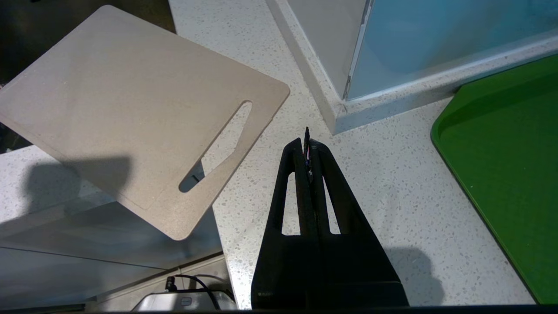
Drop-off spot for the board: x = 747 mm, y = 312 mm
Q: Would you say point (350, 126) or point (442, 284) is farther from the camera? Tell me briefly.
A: Of point (350, 126) and point (442, 284), the one sitting further away is point (350, 126).
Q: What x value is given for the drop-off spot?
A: The x value given is 747 mm.
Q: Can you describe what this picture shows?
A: A black gripper points over a pale speckled counter, with a beige board with a handle slot sticking out over the edge on the left and a green tray on the right.
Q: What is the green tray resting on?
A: The speckled counter
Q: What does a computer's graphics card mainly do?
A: It mainly processes and draws the images shown on the screen.
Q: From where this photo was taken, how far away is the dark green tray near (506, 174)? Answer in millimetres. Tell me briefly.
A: From the lens, the dark green tray near (506, 174) is about 319 mm away.
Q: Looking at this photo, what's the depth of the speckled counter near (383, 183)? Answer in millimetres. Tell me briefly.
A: The camera sees the speckled counter near (383, 183) at a depth of 331 mm.
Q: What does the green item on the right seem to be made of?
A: Probably plastic
